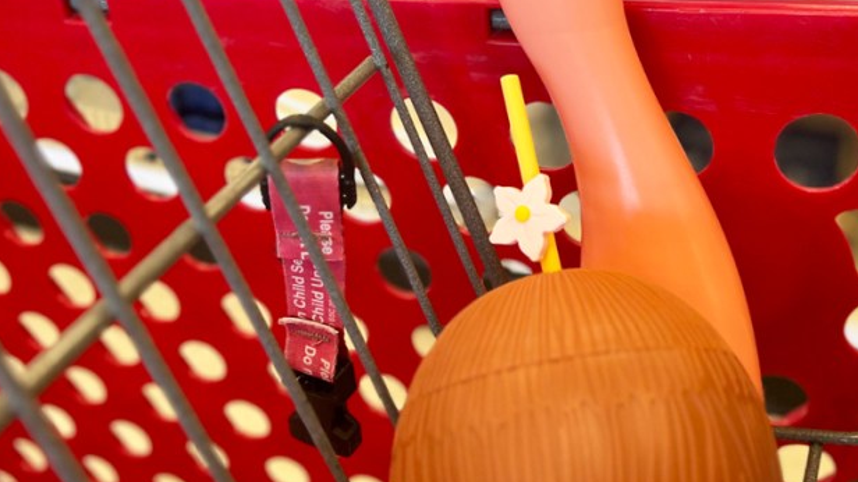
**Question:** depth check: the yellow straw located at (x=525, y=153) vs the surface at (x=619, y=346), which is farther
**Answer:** The yellow straw located at (x=525, y=153), by depth.

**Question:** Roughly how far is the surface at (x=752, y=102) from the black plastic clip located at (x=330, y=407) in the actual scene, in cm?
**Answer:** About 15.6 centimeters apart.

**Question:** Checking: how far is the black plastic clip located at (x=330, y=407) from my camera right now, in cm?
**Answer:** The depth is 46.1 centimeters.

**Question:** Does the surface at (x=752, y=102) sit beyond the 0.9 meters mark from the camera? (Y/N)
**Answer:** N

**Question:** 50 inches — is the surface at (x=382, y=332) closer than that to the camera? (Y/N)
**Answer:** Y

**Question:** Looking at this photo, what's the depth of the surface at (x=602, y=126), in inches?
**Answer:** Depth: 17.9 inches.

